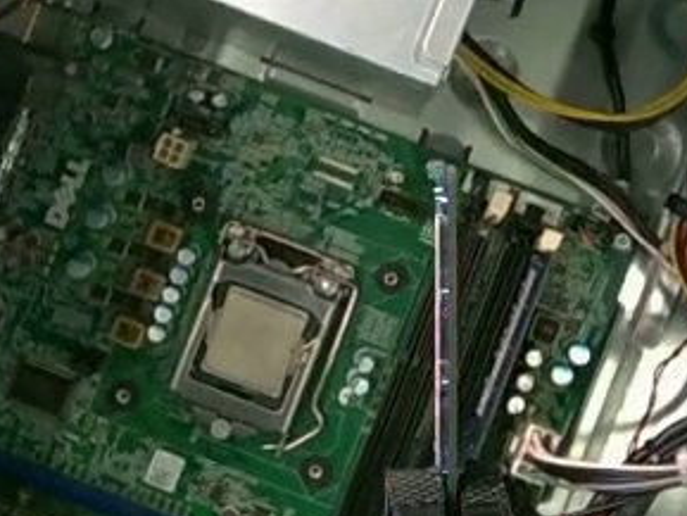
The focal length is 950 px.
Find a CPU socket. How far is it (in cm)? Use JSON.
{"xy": [279, 303], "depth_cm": 33.6}
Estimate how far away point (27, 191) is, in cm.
34.3
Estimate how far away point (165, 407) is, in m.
0.341
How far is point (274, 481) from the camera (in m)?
0.340
